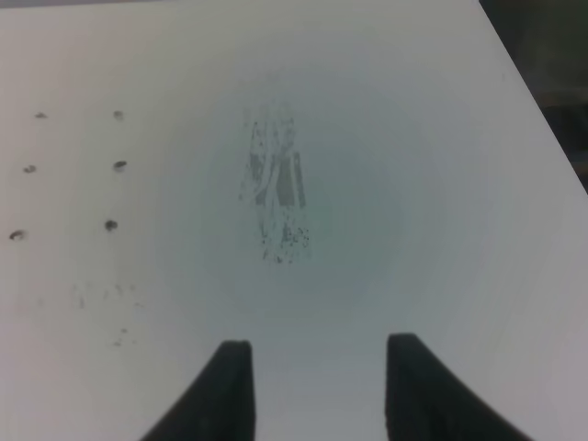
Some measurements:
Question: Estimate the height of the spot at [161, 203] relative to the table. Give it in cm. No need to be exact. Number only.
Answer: 0

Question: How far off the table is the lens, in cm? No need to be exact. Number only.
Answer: 35

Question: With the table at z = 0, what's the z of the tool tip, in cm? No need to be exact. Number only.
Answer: 24

